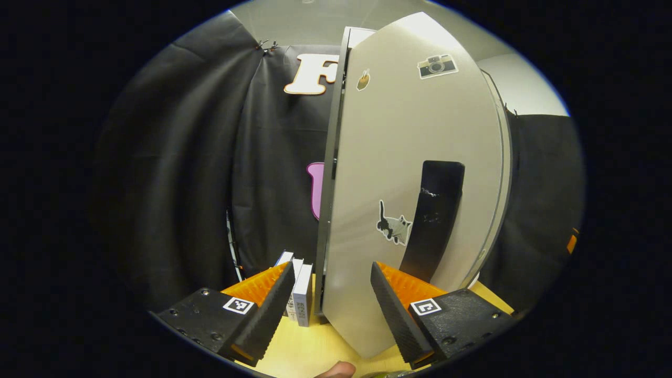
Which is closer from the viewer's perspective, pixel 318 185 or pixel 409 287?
pixel 409 287

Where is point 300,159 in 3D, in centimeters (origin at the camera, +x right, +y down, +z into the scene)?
(-14.0, -14.8, 65.8)

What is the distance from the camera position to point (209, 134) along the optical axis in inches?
17.17

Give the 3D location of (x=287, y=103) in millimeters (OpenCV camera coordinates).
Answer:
(-204, -432, 605)

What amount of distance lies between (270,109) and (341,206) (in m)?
0.608

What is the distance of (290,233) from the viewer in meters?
0.708

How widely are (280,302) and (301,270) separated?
43.2cm

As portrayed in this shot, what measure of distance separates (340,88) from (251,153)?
49.9 cm

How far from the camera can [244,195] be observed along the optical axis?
631 millimetres

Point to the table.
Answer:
(310, 352)

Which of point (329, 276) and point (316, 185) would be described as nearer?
point (329, 276)

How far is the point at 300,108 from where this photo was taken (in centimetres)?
61.3

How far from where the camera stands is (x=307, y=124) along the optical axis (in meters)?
0.629

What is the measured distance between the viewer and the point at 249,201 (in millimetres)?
641

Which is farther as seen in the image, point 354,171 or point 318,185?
point 318,185

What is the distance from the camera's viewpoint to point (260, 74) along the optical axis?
0.560m

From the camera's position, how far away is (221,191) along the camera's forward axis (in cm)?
55.2

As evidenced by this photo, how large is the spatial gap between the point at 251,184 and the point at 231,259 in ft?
1.327
